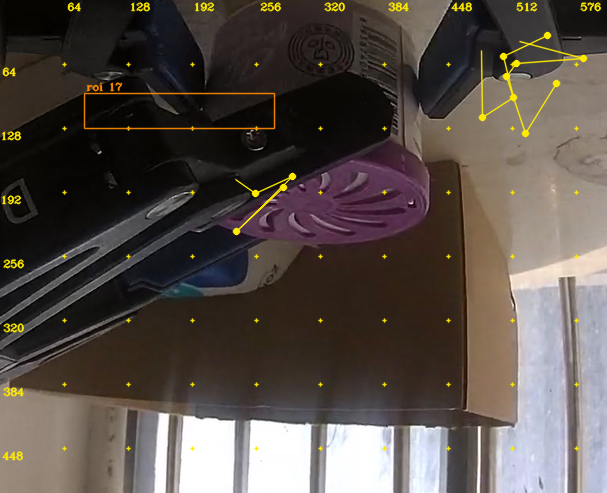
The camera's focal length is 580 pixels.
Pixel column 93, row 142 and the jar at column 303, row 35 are 6 centimeters apart.
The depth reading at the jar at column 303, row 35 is 12 centimeters.
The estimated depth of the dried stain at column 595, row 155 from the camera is 24 centimeters.
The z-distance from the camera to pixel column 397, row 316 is 24 centimeters.
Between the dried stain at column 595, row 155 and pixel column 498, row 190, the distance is 6 centimeters.
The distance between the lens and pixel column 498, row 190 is 28 centimeters.
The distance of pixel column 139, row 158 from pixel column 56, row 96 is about 12 centimeters.
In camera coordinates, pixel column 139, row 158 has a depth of 8 centimeters.
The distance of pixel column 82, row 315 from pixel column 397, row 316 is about 13 centimeters.
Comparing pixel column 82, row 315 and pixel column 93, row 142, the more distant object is pixel column 82, row 315.
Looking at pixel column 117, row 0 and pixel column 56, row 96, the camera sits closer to pixel column 117, row 0.
